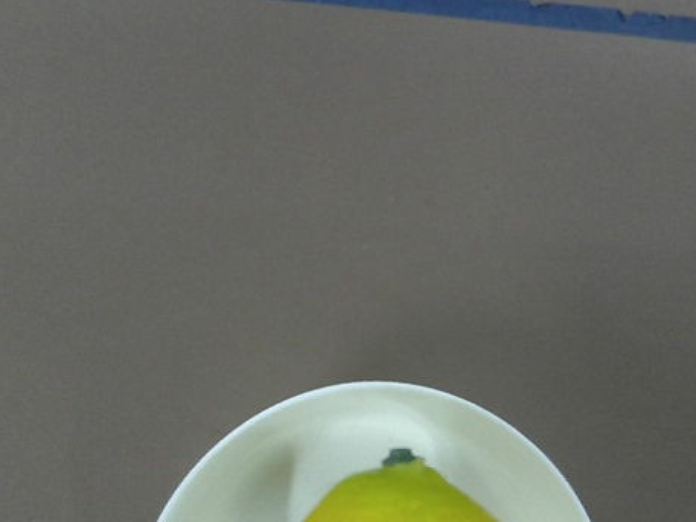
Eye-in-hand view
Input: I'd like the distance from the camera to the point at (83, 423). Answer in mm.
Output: approx. 226 mm
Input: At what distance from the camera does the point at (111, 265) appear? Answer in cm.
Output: approx. 23.4 cm
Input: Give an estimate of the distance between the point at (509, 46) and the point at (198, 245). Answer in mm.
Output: approx. 129 mm
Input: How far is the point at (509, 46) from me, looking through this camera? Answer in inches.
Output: approx. 9.9 in
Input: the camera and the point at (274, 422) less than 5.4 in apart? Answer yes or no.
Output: no
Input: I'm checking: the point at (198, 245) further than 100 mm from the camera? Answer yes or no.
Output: yes
